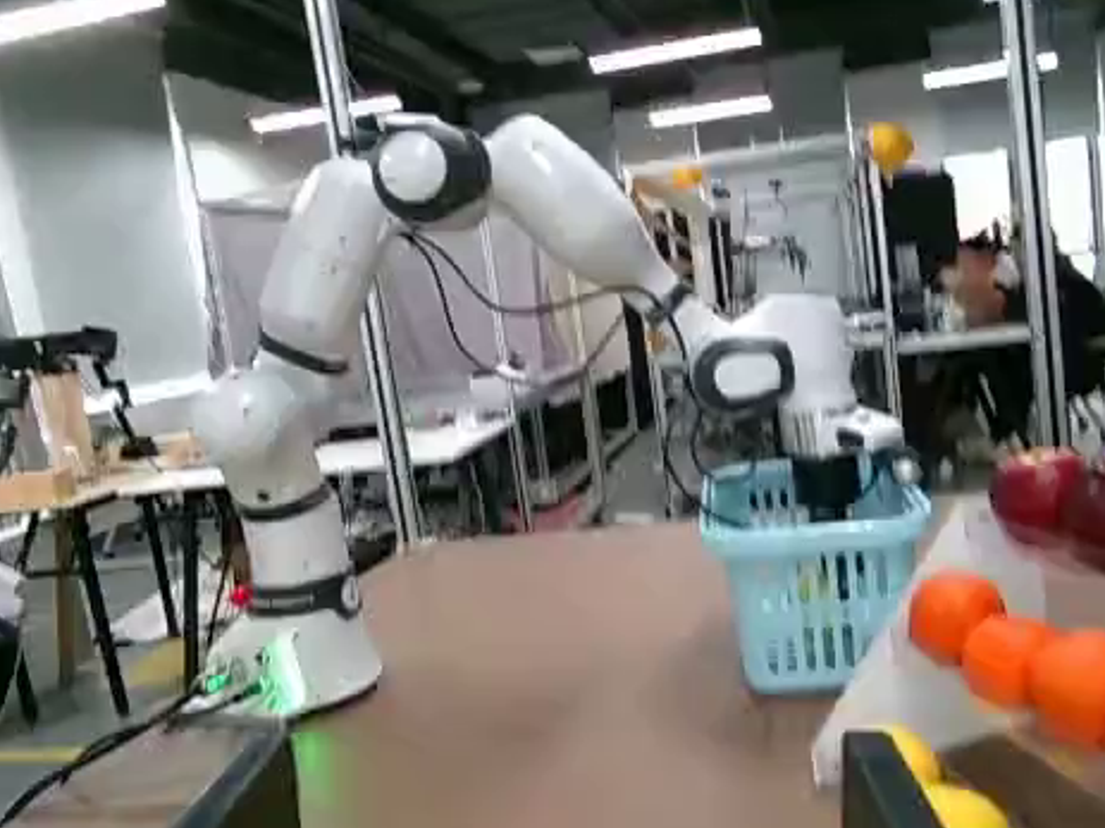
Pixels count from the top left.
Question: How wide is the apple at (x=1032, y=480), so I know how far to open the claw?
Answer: 2.2 in

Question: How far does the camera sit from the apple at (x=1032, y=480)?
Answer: 27.7 in

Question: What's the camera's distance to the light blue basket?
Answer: 35.4 in

